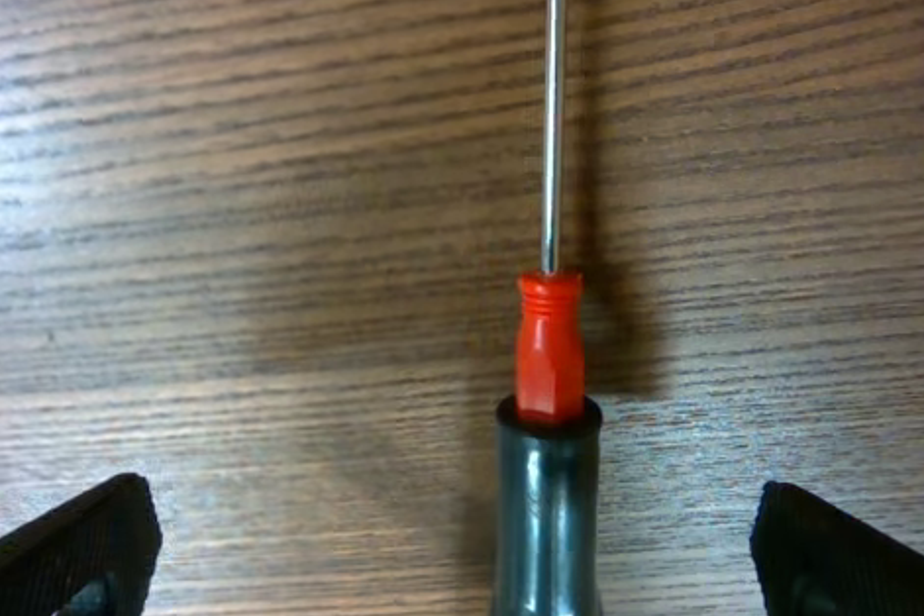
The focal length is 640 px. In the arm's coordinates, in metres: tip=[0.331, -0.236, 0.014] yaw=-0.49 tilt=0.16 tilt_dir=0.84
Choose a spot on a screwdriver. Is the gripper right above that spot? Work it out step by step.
Screwdriver: at (550, 348)
Where the gripper would land: (447, 425)
Offset right in the image: about 0.016 m
Offset up in the image: about 0.021 m
Image right, in the arm's axes = (cos(yaw), sin(yaw)) = (cos(-0.49), sin(-0.49)) = (0.882, -0.471)
Image up, in the arm's axes = (-sin(yaw), cos(yaw)) = (0.471, 0.882)
Move = offset right * image right + offset up * image up = 0.016 * (0.882, -0.471) + 0.021 * (0.471, 0.882) = (0.024, 0.011) m
Target = tip + move = (0.331, -0.236) + (0.024, 0.011) = (0.355, -0.225) m
Length of the move = sqrt(0.024^2 + 0.011^2) = 0.026 m
Lined up (within 0.02 m)? 0.026 >= 0.02, so no
